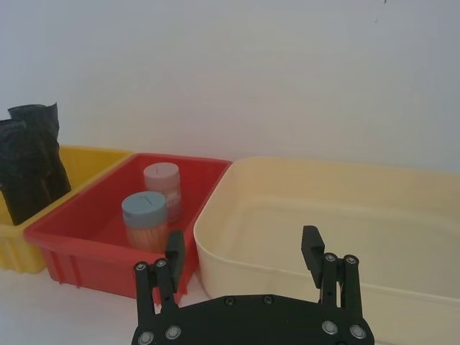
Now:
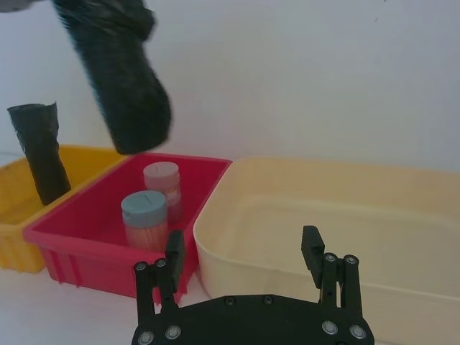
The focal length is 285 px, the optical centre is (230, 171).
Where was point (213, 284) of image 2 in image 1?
[213, 285]
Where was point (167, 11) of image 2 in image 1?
[167, 12]
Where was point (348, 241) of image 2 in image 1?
[348, 242]
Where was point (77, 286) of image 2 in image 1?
[78, 286]
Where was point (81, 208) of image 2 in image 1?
[82, 208]
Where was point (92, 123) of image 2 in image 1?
[92, 123]
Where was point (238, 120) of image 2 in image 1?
[238, 121]
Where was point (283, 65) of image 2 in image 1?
[283, 66]
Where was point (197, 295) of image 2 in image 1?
[197, 295]
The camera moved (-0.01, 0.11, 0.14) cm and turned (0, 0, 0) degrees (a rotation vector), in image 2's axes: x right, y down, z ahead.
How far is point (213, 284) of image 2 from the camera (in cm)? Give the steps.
Same point in image 1: (213, 285)
Lens distortion: small
Corrected for the turn = (213, 285) rotated by (0, 0, 0) degrees = (213, 285)
Parallax in y = 285 − 284 = 1 px, too small to triangulate
Depth by eye ≈ 27.6 cm
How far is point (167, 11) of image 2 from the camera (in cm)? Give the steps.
Same point in image 1: (167, 12)
Lens distortion: small
Corrected for the turn = (167, 12) rotated by (0, 0, 0) degrees = (167, 12)
Parallax in y = 12 − 11 = 1 px, too small to triangulate
Depth by eye ≈ 45.8 cm
